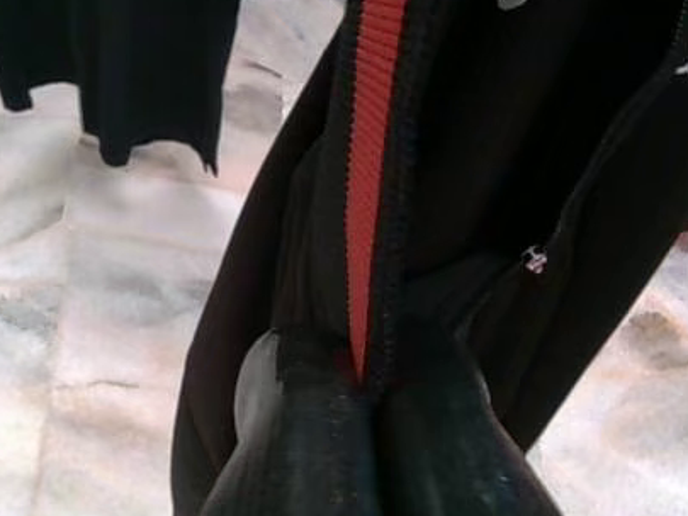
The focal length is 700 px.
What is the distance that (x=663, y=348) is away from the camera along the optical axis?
1006 millimetres

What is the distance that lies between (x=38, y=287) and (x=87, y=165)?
0.735ft

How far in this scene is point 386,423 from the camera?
0.220ft

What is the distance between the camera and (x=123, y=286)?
35.38 inches

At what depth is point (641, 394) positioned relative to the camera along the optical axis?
0.955 metres

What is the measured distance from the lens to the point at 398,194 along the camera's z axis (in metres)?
0.065

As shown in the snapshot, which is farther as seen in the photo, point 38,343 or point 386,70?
point 38,343

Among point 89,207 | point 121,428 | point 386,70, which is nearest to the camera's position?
point 386,70

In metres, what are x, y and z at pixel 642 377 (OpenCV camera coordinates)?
(0.418, 0.169, 0.971)

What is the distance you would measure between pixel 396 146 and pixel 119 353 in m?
0.838

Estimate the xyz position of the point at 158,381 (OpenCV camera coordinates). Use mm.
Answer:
(-229, 152, 827)

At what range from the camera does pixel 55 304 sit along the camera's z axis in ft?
2.845

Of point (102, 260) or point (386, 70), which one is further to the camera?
point (102, 260)

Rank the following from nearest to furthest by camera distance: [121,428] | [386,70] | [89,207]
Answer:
1. [386,70]
2. [121,428]
3. [89,207]

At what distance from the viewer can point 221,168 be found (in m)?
1.055

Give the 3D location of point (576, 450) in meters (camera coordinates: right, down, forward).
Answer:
(0.300, 0.250, 0.884)

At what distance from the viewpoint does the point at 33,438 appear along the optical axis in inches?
29.82

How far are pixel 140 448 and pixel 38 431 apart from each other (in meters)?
0.120

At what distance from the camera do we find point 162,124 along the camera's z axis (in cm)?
92.6

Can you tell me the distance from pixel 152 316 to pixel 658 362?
0.710m

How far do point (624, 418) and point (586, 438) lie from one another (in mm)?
68

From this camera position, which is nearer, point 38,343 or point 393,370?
point 393,370

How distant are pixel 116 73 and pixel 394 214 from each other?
0.837m
